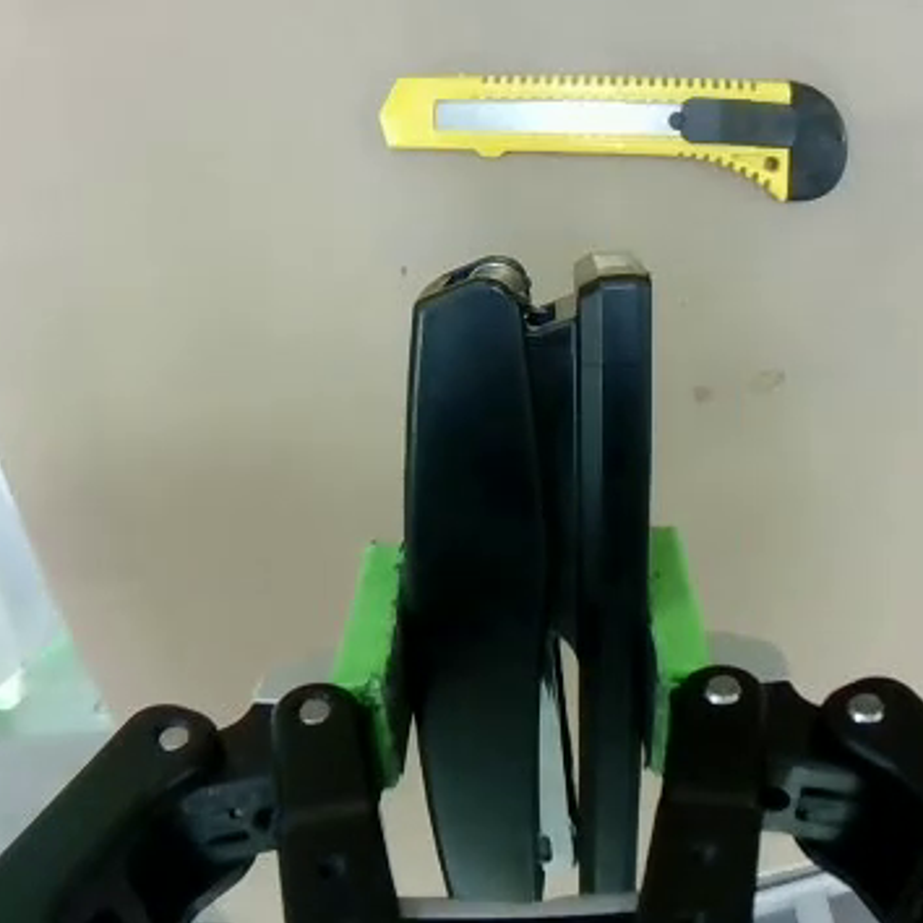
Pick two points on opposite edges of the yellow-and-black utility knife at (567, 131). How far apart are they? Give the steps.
True span: about 14.7 cm
Edge pixels: (381, 125), (845, 142)
Span in pixels = sqrt((845 - 381)^2 + (142 - 125)^2) = 464 px
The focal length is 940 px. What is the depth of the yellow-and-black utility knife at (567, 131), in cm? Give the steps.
Depth = focal length * true span / span in pixels = 940 * 14.7 / 464 = 29.8 cm
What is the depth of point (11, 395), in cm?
33.0
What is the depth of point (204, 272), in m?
0.31
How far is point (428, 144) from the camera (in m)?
0.29
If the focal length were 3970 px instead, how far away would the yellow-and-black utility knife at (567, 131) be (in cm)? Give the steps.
Depth = focal length * true span / span in pixels = 3970 * 14.7 / 464 = 125.8 cm
